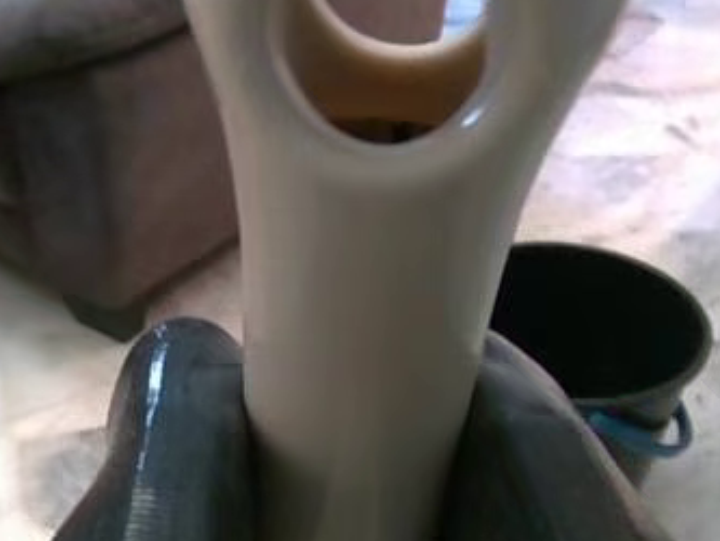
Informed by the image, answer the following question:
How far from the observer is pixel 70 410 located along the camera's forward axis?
1221mm

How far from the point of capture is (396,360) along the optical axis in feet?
0.230

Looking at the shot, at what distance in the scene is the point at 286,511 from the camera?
8.0cm

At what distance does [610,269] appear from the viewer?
3.384 feet

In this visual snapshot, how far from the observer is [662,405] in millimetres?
838

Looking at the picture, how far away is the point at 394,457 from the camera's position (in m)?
0.077

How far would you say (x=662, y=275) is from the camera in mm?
990

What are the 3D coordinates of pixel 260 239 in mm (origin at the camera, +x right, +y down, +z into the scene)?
(-8, -2, 67)

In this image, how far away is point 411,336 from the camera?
69 mm

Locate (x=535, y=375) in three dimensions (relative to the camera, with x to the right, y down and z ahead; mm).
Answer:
(17, 10, 89)

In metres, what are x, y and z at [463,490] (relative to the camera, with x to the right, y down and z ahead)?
(0.009, 0.020, 0.081)

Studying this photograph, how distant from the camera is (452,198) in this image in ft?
0.208
